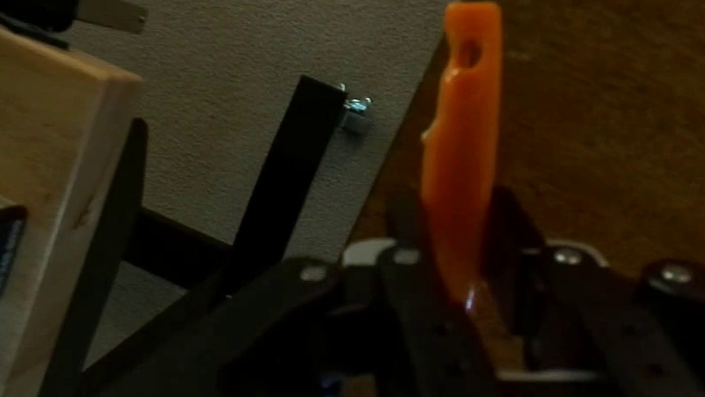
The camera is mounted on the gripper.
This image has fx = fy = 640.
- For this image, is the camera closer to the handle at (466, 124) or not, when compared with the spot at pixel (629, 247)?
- Yes.
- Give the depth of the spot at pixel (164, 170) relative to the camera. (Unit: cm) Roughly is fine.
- 99 centimetres.
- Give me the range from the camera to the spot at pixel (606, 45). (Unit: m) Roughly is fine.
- 0.21 metres.
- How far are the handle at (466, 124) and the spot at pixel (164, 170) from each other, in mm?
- 897 millimetres.
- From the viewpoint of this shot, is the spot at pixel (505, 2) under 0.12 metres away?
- No.
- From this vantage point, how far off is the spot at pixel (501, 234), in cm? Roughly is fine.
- 15 centimetres.
